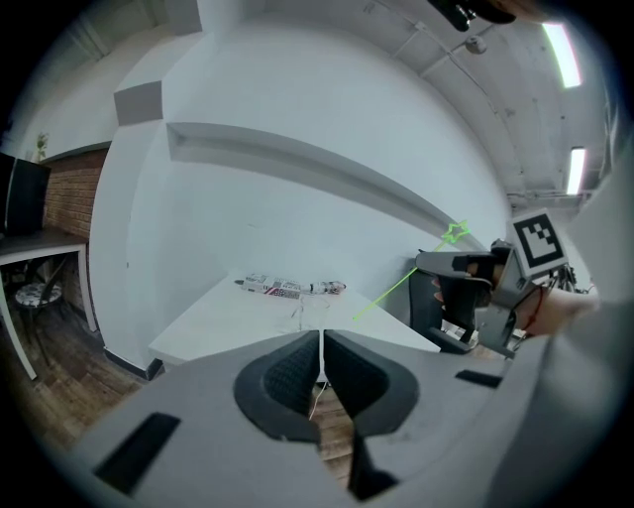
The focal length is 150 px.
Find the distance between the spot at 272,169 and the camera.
75.5 cm

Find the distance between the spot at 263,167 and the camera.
73.9 cm

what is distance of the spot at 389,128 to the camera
75.9 cm

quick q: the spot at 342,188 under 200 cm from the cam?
Yes

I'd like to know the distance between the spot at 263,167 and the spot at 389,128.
84.9 cm

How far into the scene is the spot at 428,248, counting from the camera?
115.0 cm

